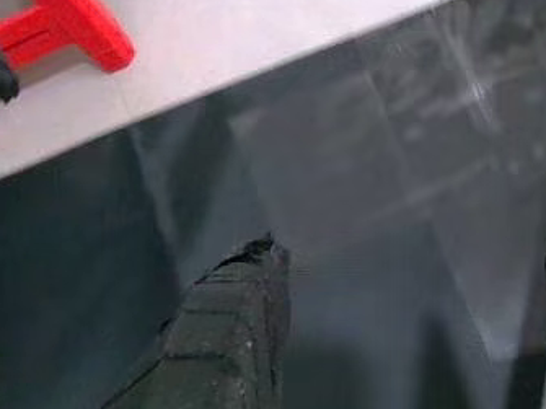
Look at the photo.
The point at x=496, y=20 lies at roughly 218 millimeters from the camera.
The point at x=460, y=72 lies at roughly 216 millimeters from the camera.
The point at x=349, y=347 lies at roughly 197 millimeters from the camera.
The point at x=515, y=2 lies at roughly 218 millimeters from the camera.
